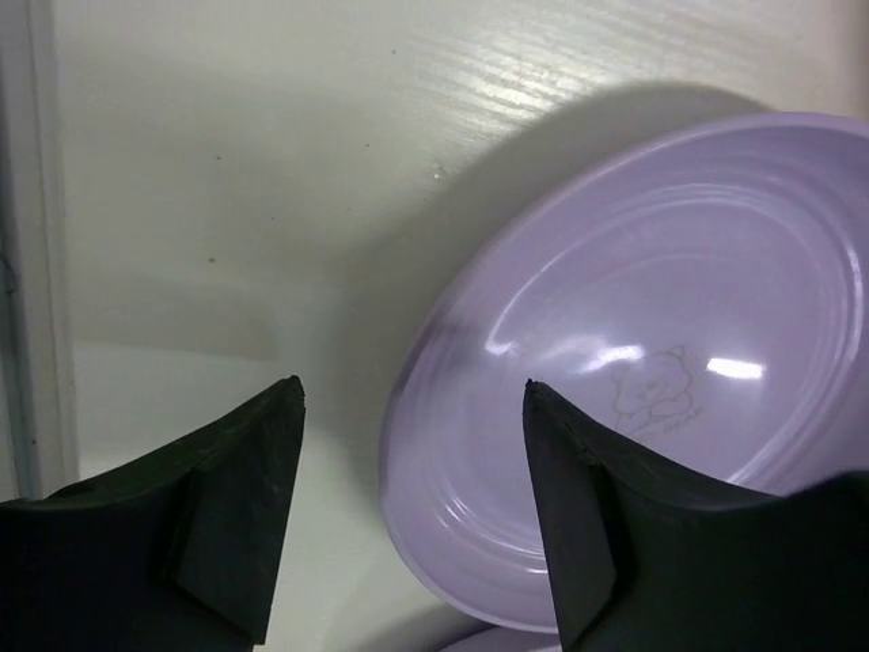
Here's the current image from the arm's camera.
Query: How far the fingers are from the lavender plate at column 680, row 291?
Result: 90 mm
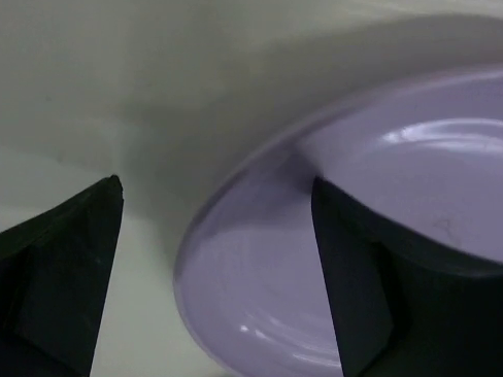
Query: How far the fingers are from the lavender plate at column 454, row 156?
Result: 82 mm
